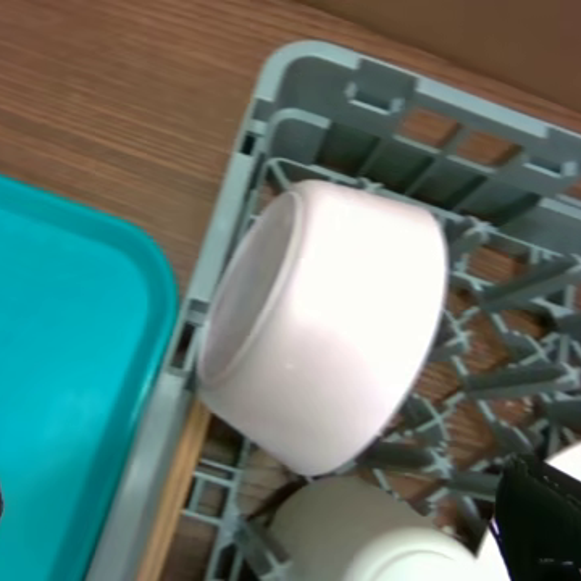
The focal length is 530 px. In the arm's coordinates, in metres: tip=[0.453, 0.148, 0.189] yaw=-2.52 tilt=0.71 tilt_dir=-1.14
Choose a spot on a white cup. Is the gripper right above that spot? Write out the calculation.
White cup: pixel (323, 317)
Where the gripper would land: (191, 450)
Gap right in the picture ≈ 0.033 m
Gap up in the picture ≈ 0.043 m
Picture right, in the arm's axes = (cos(yaw), sin(yaw)) = (cos(-2.52), sin(-2.52)) = (-0.813, -0.582)
Picture up, in the arm's axes = (-sin(yaw), cos(yaw)) = (0.582, -0.813)
Move = gap right × picture right + gap up × picture up = 0.033 × (-0.813, -0.582) + 0.043 × (0.582, -0.813) = (-0.002, -0.054) m
Goal = tip + move = (0.453, 0.148) + (-0.002, -0.054) = (0.451, 0.094) m
Length of the move = √((-0.002)² + (-0.054)²) = 0.054 m
Lined up (within 0.02 m)? 0.054 ≥ 0.02, so no
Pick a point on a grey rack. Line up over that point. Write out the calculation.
Grey rack: pixel (334, 104)
Where the gripper would land: (191, 450)
Gap right in the picture ≈ 0.063 m
Gap up in the picture ≈ 0.167 m
Picture right, in the arm's axes = (cos(yaw), sin(yaw)) = (cos(-2.52), sin(-2.52)) = (-0.813, -0.582)
Picture up, in the arm's axes = (-sin(yaw), cos(yaw)) = (0.582, -0.813)
Move = gap right × picture right + gap up × picture up = 0.063 × (-0.813, -0.582) + 0.167 × (0.582, -0.813) = (0.046, -0.172) m
Goal = tip + move = (0.453, 0.148) + (0.046, -0.172) = (0.499, -0.024) m
Length of the move = √(0.046² + (-0.172)²) = 0.178 m
Lined up already (within 0.02 m)? 0.178 ≥ 0.02, so no
